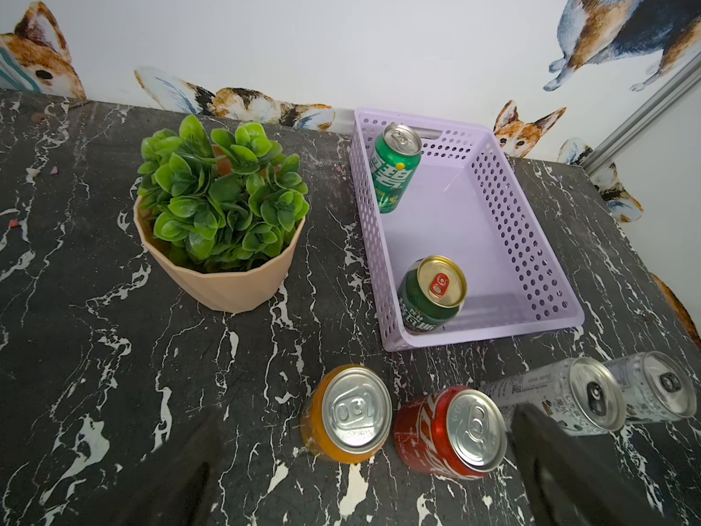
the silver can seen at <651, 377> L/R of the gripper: Right.
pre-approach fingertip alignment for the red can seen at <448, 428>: 6.1 centimetres right; 13.7 centimetres down.
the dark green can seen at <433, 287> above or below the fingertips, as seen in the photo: Above.
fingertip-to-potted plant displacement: 11.8 centimetres left; 0.8 centimetres up; 16.4 centimetres forward.
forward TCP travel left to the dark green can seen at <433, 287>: 18.7 centimetres.
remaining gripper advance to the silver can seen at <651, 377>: 13.5 centimetres.
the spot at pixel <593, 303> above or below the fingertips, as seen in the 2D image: Above.
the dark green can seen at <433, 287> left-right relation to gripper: Right.
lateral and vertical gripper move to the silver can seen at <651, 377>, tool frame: 25.8 centimetres right; 13.4 centimetres down.
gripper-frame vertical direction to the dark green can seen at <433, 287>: Down.
